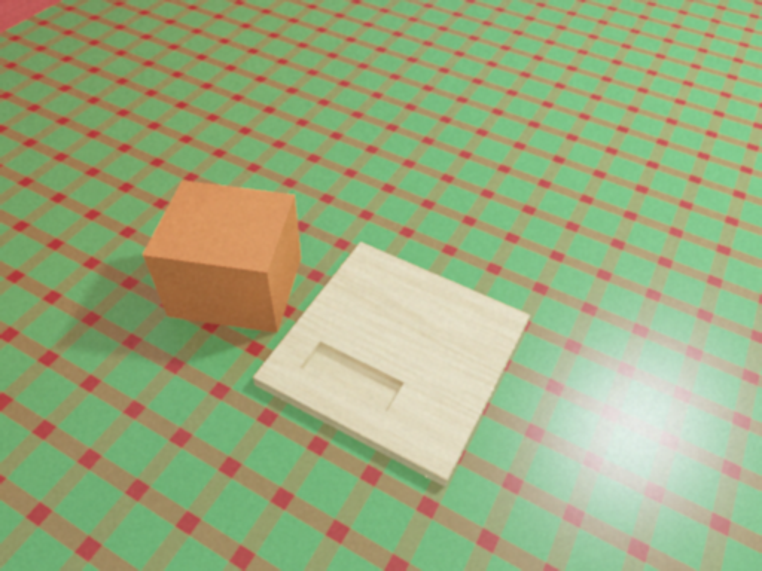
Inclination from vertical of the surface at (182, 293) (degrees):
0
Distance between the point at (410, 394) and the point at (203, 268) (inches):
5.7
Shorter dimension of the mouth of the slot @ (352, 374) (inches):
0.9
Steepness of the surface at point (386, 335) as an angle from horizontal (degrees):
0
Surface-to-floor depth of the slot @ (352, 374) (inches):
0.3
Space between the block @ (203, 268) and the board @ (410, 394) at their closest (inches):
0.4
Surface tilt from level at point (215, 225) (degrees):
0
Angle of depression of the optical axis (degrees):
51
